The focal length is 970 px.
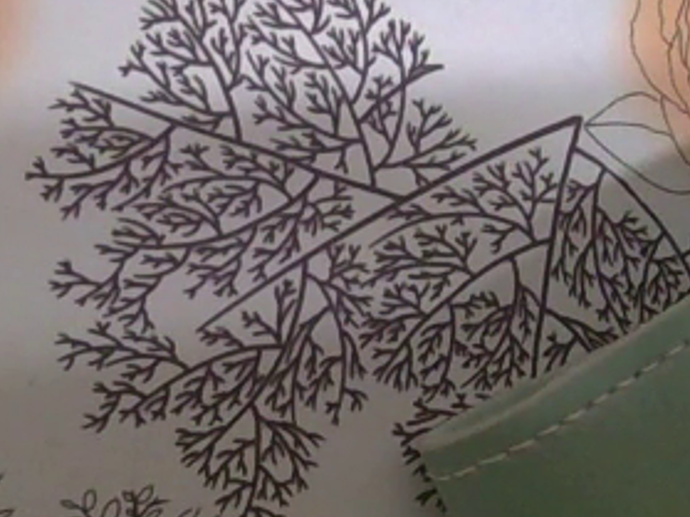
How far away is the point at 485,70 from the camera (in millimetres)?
111

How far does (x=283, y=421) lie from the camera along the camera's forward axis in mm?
103

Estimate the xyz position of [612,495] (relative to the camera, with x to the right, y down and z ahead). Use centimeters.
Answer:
(2.6, 2.3, 9.8)

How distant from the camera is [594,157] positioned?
115 mm

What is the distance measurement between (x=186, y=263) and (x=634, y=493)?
0.165ft

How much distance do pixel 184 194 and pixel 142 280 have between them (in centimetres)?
1.0

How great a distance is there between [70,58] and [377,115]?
0.111 ft

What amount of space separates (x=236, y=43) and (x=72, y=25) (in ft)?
0.057

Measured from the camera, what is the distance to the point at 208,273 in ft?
0.333

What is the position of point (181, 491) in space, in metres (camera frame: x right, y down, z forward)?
(-0.017, 0.024, 0.100)

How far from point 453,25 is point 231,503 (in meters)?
0.058

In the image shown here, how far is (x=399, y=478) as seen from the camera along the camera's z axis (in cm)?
10.7

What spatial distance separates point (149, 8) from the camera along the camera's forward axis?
101 mm

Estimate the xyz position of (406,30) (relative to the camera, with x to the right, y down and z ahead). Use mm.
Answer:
(7, -25, 109)

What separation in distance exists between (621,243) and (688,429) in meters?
0.025

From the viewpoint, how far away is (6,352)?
3.74 inches

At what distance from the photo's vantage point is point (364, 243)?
10.7cm

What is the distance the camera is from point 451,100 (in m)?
0.110
